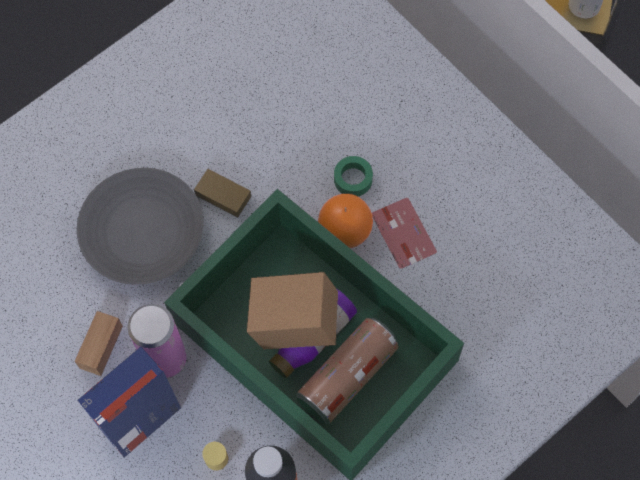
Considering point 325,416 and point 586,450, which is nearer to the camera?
point 325,416

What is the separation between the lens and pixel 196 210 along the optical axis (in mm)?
1565

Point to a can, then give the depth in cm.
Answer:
(347, 370), 144.7 cm

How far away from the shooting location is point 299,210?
1.50 m

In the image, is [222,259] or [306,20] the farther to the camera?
[306,20]

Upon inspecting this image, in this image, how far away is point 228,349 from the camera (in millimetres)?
1439

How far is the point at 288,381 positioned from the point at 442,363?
0.20 meters

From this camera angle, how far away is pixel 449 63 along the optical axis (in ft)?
5.46

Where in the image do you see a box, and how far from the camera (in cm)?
(293, 311), 141.9 cm

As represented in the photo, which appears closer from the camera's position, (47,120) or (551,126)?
(47,120)

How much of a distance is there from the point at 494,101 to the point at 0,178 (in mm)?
734

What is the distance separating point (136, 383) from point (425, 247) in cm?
43.3

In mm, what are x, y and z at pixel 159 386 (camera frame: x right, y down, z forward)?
(-179, 164, 1365)

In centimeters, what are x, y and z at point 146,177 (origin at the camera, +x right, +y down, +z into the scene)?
(-22.5, -8.1, 158.7)

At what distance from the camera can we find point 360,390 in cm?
149.2

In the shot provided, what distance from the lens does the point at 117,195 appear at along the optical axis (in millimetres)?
1586

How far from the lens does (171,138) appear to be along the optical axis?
64.07 inches

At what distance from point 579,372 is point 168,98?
64.9cm

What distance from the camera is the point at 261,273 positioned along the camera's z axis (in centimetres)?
155.1
